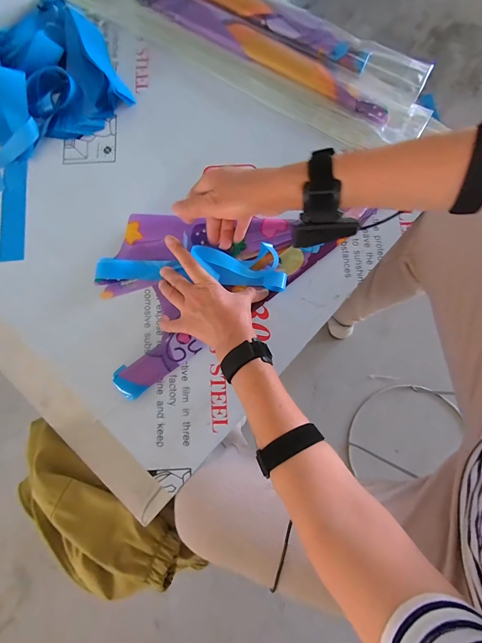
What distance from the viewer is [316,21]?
537mm

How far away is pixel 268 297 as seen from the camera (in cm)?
47.1

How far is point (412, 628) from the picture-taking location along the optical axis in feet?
0.576

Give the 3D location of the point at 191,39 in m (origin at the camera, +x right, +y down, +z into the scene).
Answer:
(-0.090, -0.511, 0.553)

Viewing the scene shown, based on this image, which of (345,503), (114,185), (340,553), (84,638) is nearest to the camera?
(340,553)

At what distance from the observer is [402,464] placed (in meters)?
0.822

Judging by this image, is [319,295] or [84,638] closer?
[319,295]

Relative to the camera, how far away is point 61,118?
519 mm

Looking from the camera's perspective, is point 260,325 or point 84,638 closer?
point 260,325

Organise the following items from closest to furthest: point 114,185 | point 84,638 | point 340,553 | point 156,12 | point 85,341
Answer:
point 340,553 → point 85,341 → point 114,185 → point 156,12 → point 84,638

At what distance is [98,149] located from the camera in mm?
522

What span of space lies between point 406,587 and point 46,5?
0.960 metres

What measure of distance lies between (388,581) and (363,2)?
5.601 feet

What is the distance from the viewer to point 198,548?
389 mm

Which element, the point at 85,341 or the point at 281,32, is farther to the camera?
the point at 281,32

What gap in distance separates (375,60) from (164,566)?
0.884 meters

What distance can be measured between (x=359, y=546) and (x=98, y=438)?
1.163 feet

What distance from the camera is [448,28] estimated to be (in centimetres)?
106.3

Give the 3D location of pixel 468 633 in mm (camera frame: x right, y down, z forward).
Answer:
(125, 172, 168)

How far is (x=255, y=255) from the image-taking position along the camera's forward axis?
1.582ft

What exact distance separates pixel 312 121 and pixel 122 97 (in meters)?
0.327

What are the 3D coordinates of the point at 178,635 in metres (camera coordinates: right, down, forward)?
(-0.166, 0.836, 0.814)

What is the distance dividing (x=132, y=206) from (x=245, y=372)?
1.164 ft
